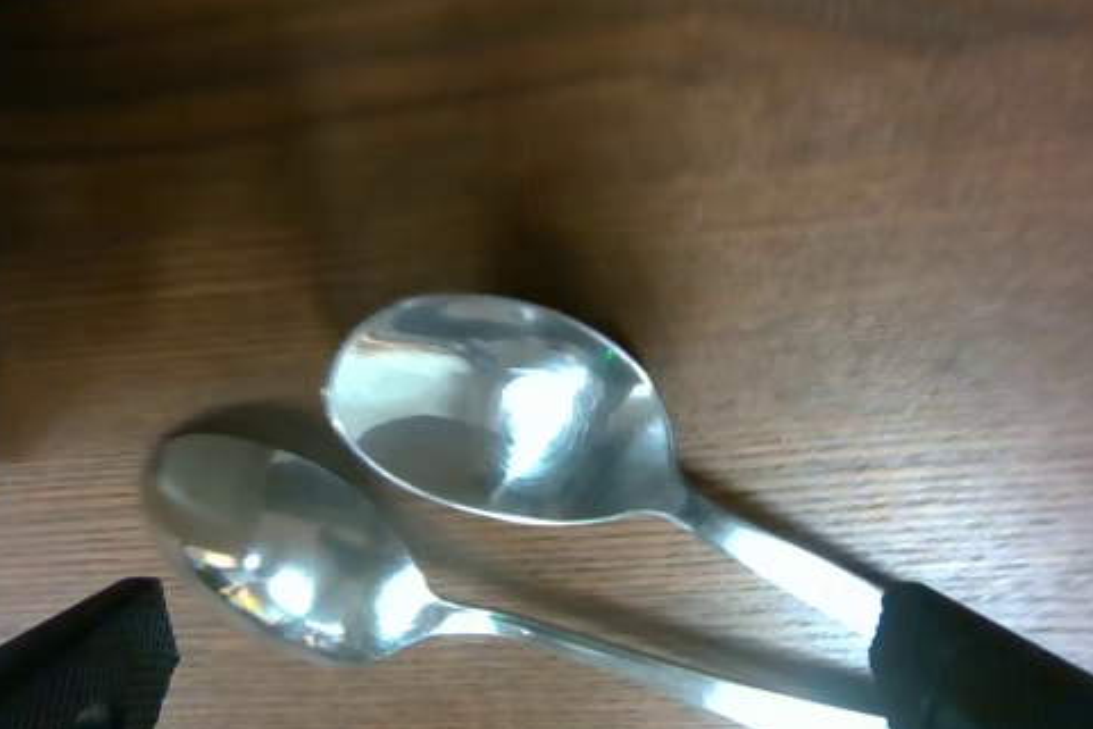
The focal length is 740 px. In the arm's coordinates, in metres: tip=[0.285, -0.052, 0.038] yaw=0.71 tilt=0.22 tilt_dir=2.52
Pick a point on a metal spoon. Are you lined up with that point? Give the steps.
Metal spoon: at (491, 405)
Where the gripper would land: (525, 493)
Gap right in the picture ≈ -0.006 m
Gap up in the picture ≈ 0.019 m
Picture right, in the arm's axes = (cos(yaw), sin(yaw)) = (cos(0.71), sin(0.71)) = (0.758, 0.652)
Picture up, in the arm's axes = (-sin(yaw), cos(yaw)) = (-0.652, 0.758)
Move = gap right × picture right + gap up × picture up = -0.006 × (0.758, 0.652) + 0.019 × (-0.652, 0.758) = (-0.017, 0.010) m
Goal = tip + move = (0.285, -0.052) + (-0.017, 0.010) = (0.268, -0.042) m
Length of the move = √((-0.017)² + 0.010²) = 0.01972 m
Lined up (within 0.02 m)? 0.01972 < 0.02, so yes
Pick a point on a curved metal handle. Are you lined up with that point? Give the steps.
Curved metal handle: at (780, 709)
Where the gripper would land: (525, 493)
Gap right in the picture ≈ 0.052 m
Gap up in the picture ≈ -0.050 m
Picture right, in the arm's axes = (cos(yaw), sin(yaw)) = (cos(0.71), sin(0.71)) = (0.758, 0.652)
Picture up, in the arm's axes = (-sin(yaw), cos(yaw)) = (-0.652, 0.758)
Move = gap right × picture right + gap up × picture up = 0.052 × (0.758, 0.652) + (-0.050) × (-0.652, 0.758) = (0.072, -0.004) m
Goal = tip + move = (0.285, -0.052) + (0.072, -0.004) = (0.357, -0.056) m
Length of the move = √(0.072² + (-0.004)²) = 0.072 m
Lined up (within 0.02 m)? 0.072 ≥ 0.02, so no
